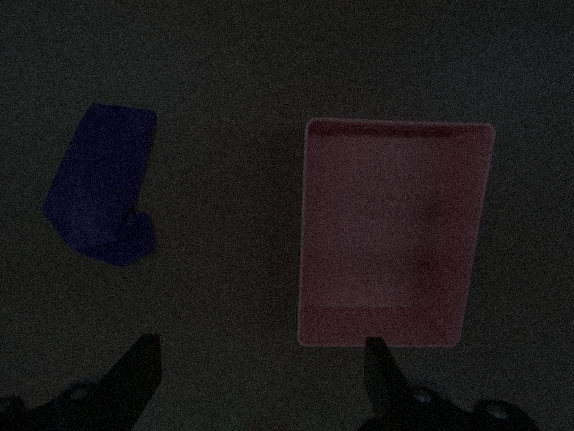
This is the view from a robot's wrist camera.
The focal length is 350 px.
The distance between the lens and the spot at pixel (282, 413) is 65 centimetres.
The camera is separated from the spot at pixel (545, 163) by 54 centimetres.
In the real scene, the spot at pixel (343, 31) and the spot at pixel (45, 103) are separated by 45 centimetres, point to point.
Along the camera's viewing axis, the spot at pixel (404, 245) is 57 centimetres out.
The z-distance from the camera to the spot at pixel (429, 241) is 57 centimetres.
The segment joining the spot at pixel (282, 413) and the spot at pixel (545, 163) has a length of 63 centimetres.
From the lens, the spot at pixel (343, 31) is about 49 centimetres away.
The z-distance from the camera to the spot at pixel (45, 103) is 51 centimetres.
